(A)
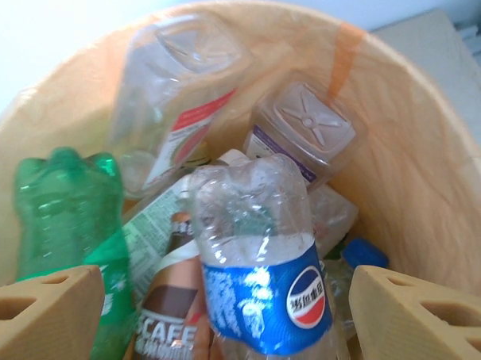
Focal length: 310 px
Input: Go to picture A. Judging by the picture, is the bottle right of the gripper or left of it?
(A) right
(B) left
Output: (B) left
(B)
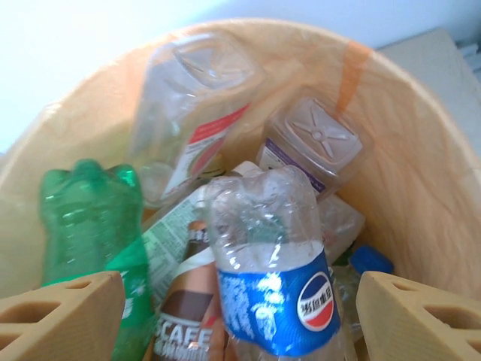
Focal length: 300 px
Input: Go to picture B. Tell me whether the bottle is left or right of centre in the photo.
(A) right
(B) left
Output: (B) left
